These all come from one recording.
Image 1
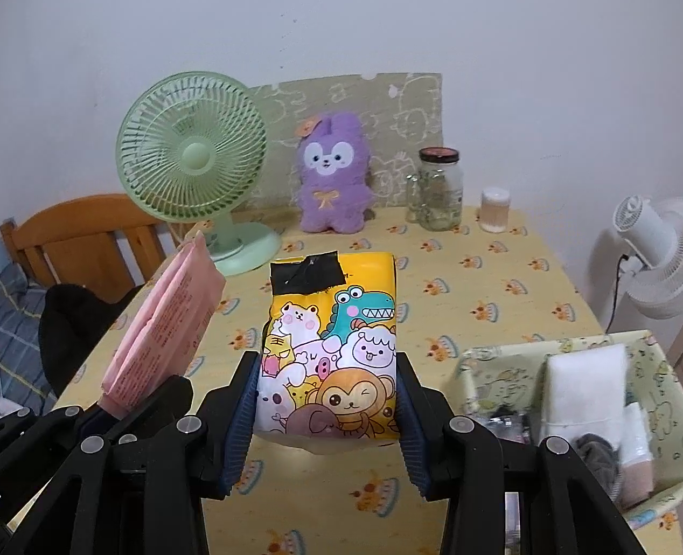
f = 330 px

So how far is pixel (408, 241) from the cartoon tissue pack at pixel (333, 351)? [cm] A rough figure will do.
The distance is about 47cm.
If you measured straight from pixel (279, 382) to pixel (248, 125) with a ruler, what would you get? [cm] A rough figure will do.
Looks like 40cm.
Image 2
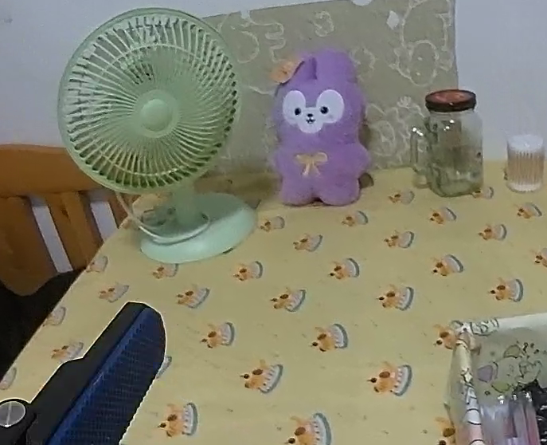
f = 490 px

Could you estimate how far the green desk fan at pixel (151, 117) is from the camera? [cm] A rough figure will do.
Depth: 51cm.
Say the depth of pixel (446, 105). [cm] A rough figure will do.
It's roughly 61cm from the lens.
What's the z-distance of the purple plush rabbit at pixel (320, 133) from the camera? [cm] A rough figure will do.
Close to 68cm.
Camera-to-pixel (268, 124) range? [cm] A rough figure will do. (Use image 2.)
About 79cm from the camera.
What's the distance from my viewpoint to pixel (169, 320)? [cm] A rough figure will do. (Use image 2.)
Roughly 54cm from the viewpoint.
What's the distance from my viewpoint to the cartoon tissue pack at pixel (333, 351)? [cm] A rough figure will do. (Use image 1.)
The camera is 11cm from the cartoon tissue pack at pixel (333, 351).
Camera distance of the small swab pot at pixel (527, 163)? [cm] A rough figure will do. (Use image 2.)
Close to 62cm.
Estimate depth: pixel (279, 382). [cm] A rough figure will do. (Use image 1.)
Maybe 11cm.
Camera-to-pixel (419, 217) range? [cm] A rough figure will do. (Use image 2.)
About 64cm.
